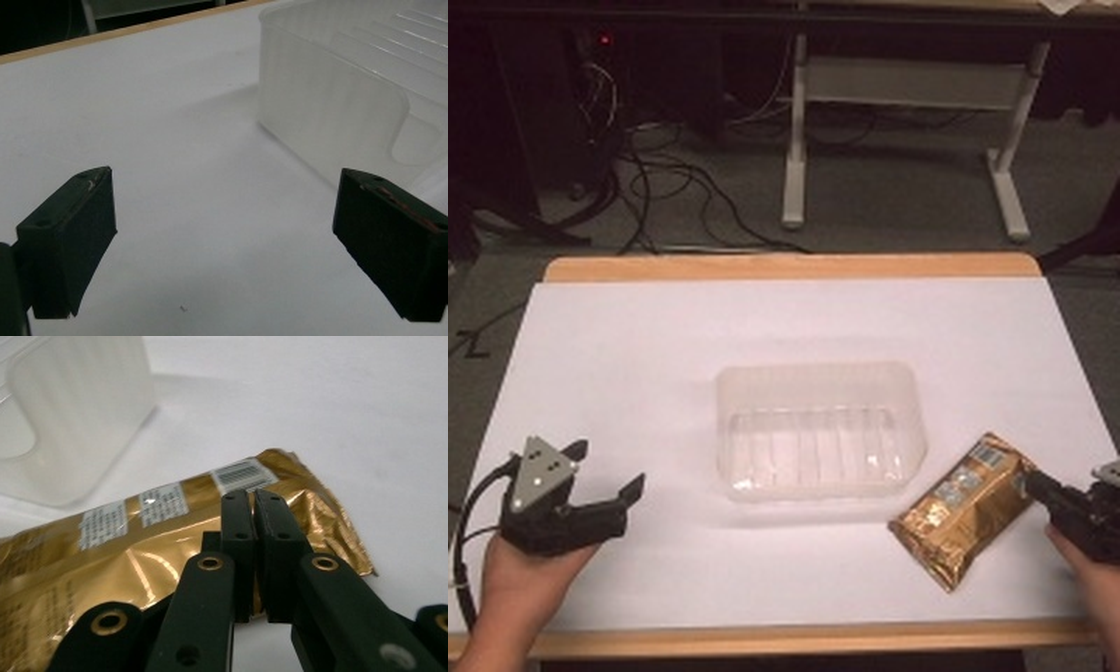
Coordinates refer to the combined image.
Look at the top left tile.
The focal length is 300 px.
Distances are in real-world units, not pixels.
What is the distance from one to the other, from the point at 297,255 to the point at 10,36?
66.06 inches

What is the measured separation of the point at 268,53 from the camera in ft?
0.729

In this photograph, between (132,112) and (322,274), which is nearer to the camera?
(322,274)

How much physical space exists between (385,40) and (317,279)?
0.234 metres

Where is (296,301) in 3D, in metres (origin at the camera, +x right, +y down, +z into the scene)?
(0.039, 0.074, 0.172)

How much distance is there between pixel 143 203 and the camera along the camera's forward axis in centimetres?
21.2

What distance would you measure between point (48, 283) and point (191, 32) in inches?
16.24

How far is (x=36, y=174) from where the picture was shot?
224mm

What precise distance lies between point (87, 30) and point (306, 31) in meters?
1.542

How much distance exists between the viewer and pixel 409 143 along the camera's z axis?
0.627 feet

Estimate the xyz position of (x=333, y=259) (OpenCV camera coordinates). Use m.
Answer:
(0.066, 0.056, 0.191)

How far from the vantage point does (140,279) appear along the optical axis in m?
0.174

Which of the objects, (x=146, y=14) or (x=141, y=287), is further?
(x=146, y=14)

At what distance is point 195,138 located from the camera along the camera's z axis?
26.3 cm

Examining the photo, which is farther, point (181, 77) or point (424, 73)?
point (181, 77)

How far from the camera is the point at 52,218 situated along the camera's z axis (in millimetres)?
62

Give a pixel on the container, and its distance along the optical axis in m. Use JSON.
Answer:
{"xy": [332, 105], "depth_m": 0.195}

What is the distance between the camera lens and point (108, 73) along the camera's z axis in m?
0.332
